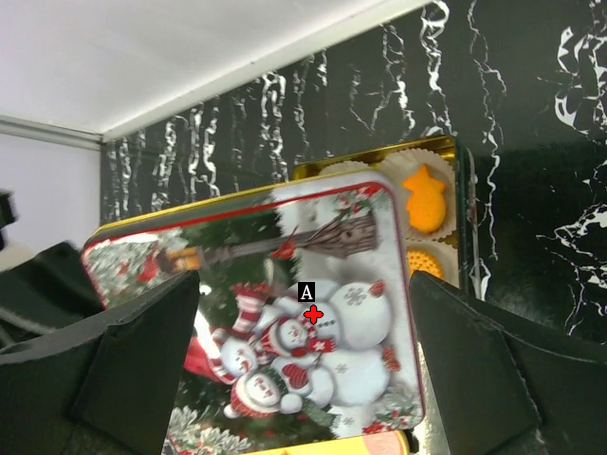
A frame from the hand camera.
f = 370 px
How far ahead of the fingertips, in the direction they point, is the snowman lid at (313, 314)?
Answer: 14 millimeters
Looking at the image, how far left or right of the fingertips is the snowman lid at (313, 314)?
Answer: right: 5 millimeters
